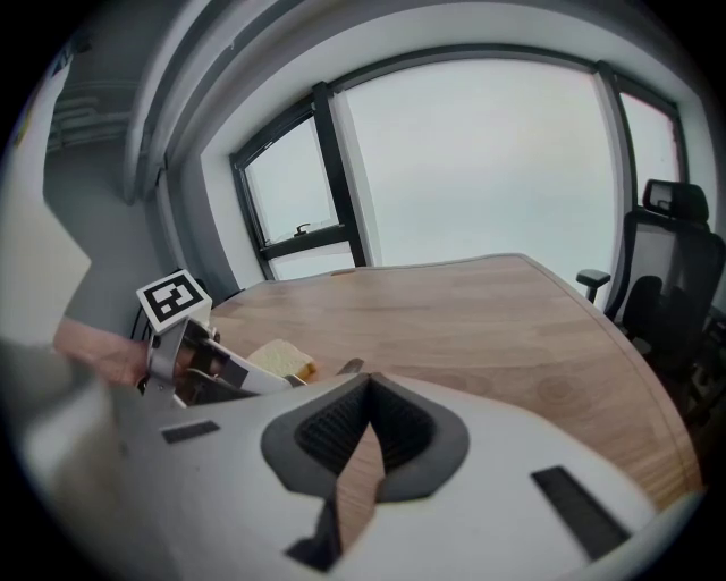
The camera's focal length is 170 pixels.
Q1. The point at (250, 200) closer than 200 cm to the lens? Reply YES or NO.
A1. YES

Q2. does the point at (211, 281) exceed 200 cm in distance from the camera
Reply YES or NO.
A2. NO

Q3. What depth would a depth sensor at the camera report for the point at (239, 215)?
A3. Approximately 110.7 cm

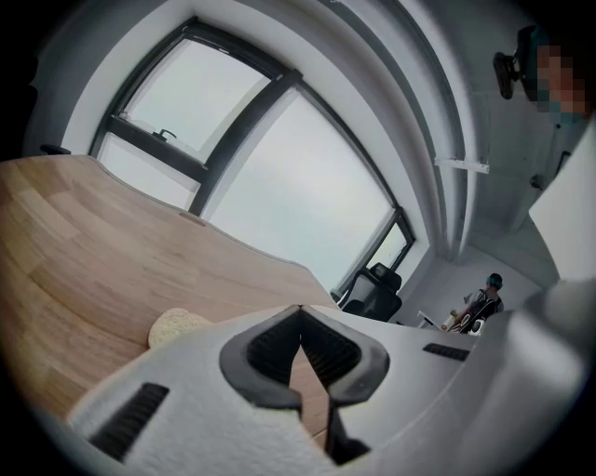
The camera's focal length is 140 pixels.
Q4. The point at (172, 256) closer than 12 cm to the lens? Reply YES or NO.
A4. NO

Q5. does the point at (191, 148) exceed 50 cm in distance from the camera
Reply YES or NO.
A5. YES

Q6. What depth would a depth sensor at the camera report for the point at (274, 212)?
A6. Approximately 102.3 cm

